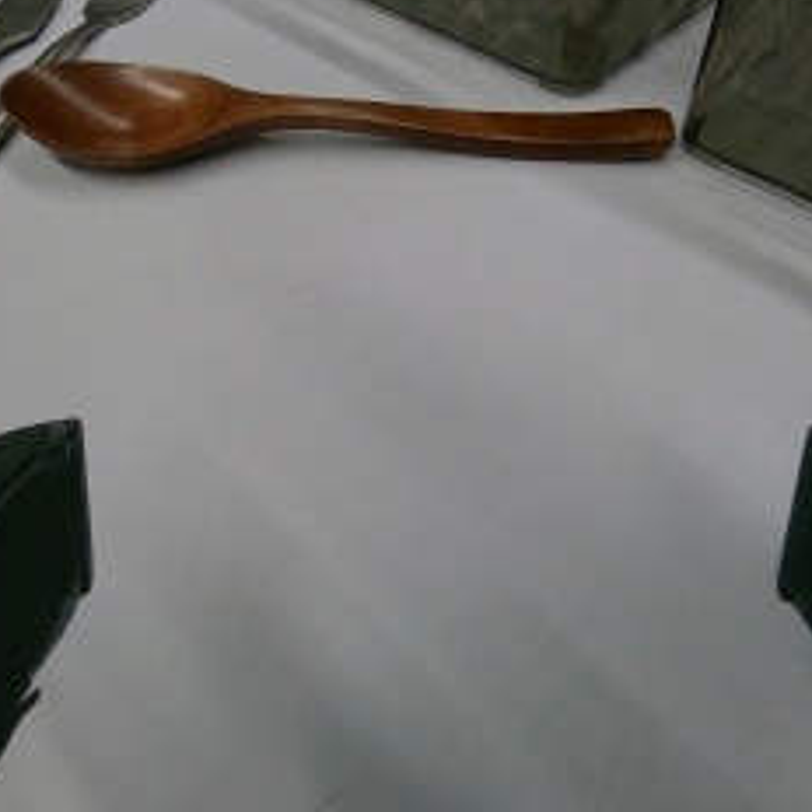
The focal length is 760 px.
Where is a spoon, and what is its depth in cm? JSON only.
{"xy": [117, 117], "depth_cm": 20.6}
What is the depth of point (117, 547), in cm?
14.4
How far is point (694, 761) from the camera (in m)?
0.115
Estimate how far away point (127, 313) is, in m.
0.181
